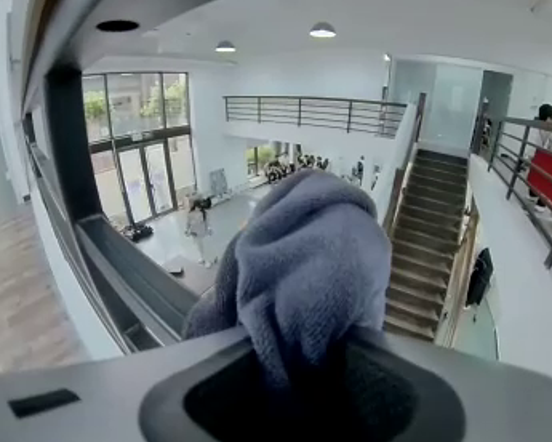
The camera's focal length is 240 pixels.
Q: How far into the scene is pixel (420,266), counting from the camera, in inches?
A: 146.4 inches
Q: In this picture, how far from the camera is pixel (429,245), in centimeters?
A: 380.8 centimeters
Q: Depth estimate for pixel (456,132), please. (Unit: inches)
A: 213.6 inches
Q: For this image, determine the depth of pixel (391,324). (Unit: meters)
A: 3.453 meters
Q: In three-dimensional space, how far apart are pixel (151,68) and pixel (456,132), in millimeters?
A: 8919 millimeters
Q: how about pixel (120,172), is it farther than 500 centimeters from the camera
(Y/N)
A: Y
